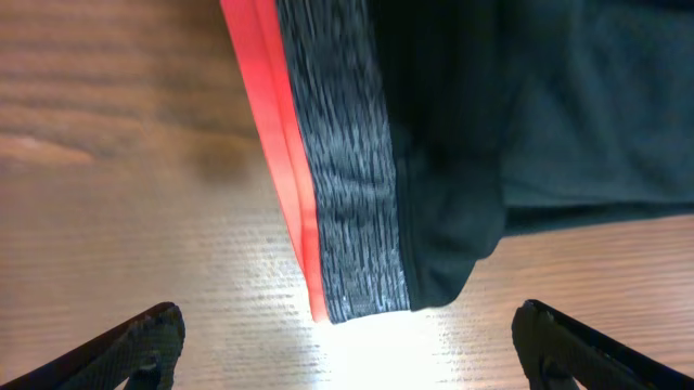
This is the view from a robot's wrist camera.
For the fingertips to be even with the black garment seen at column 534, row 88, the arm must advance ten centimetres.
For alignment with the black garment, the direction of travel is right.
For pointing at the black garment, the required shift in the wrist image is up.
